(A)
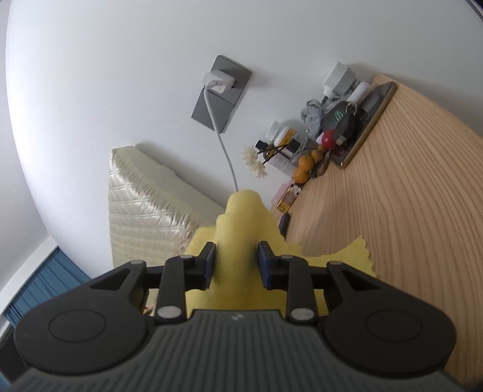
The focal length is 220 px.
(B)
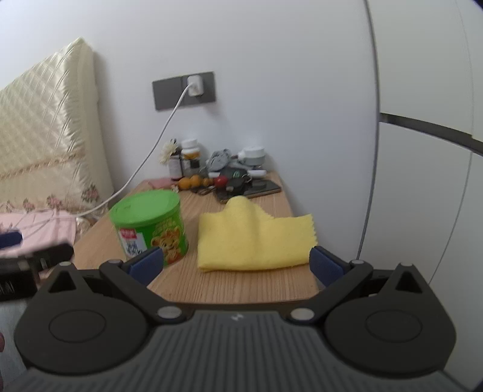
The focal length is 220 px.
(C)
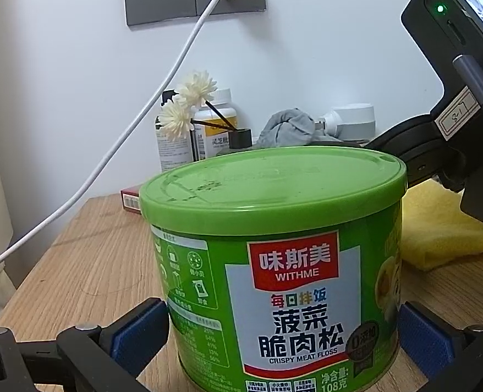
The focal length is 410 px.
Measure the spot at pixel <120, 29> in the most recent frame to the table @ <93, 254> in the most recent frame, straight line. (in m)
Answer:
0.290 m
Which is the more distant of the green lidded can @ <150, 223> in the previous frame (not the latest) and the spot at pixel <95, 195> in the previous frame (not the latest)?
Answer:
The spot at pixel <95, 195> in the previous frame (not the latest)
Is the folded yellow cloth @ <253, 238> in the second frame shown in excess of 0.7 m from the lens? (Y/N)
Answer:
N
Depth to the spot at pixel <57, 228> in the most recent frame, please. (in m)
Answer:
0.498 m
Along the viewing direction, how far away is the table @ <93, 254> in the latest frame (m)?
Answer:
0.311 m
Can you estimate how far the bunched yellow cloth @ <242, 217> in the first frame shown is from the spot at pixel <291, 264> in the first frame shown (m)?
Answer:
0.062 m
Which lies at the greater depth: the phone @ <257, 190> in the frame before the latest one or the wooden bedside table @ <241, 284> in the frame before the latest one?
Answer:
The phone
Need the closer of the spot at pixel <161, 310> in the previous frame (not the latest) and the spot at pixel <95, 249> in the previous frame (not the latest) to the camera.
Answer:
The spot at pixel <161, 310> in the previous frame (not the latest)
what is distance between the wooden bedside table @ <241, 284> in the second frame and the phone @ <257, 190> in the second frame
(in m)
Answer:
0.275 m
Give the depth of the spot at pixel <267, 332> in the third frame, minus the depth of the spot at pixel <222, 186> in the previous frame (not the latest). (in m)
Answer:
-0.403 m
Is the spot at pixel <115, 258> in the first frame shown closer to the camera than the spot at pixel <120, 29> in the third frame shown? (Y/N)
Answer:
N
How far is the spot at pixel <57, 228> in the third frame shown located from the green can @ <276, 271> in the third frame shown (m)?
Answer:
0.465 m
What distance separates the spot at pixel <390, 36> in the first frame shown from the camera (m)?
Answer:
0.265 m
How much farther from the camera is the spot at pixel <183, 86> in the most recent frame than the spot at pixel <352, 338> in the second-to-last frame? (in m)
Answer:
0.322 m
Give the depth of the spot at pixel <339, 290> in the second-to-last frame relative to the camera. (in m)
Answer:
0.064 m
